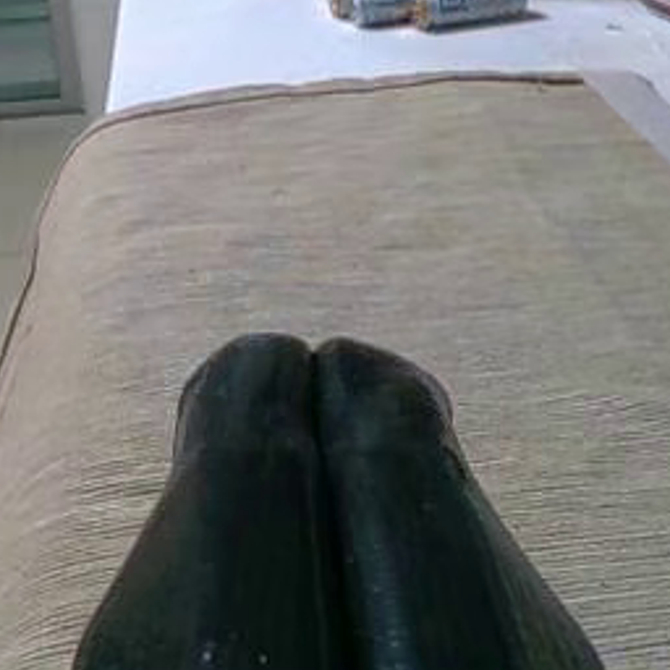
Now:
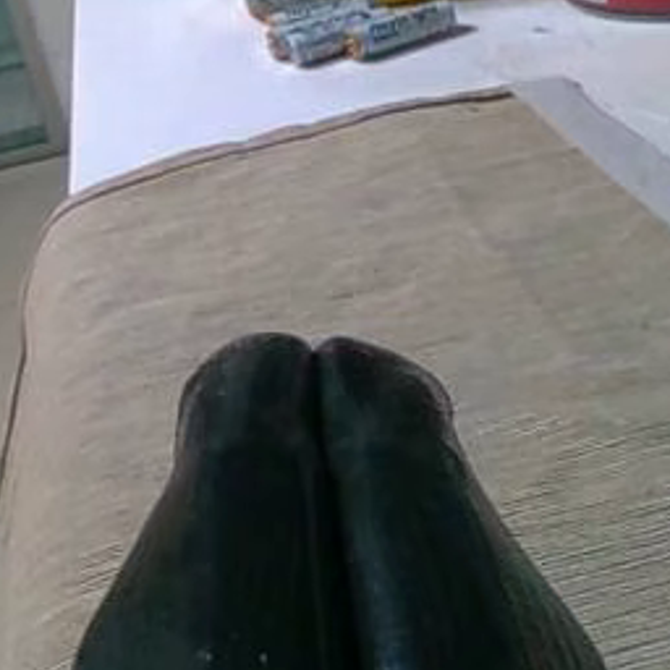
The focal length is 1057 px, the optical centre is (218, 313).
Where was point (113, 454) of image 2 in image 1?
[131, 368]
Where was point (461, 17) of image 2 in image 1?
[533, 2]
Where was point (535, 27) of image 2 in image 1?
[607, 24]
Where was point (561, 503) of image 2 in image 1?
[616, 484]
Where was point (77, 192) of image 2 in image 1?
[115, 111]
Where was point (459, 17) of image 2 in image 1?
[531, 2]
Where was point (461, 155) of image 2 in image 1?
[525, 131]
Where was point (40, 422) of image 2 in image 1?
[52, 330]
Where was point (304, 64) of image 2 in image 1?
[365, 24]
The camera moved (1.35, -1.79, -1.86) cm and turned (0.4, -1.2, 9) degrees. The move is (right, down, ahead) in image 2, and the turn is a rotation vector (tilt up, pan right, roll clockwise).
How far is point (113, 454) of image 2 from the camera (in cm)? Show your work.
Same point in image 1: (131, 368)
Lens distortion: small
Corrected for the turn = (131, 368) rotated by (-0.4, 1.2, -9) degrees = (163, 386)
Disparity in y = 386 - 454 = -68 px
Pixels from centre = 386 - 313 = 73 px
Depth = (focal length × move down - pixels from centre × move ahead) / disparity = (1057 × (-1.79) - 73 × (-1.86)) / (-68) = (-1892.03 - (-135.78)) / (-68) = -1756.25 / (-68) = 25.8 cm
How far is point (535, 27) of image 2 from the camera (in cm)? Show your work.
Same point in image 1: (607, 24)
Lens distortion: small
Corrected for the turn = (607, 24) rotated by (-0.4, 1.2, -9) degrees = (582, -30)
Disparity in y = -30 - 27 = -57 px
Pixels from centre = -30 - 313 = -343 px
Depth = (focal length × move down - pixels from centre × move ahead) / disparity = (1057 × (-1.79) - (-343) × (-1.86)) / (-57) = (-1892.03 - 637.98) / (-57) = -2530.01 / (-57) = 44.4 cm
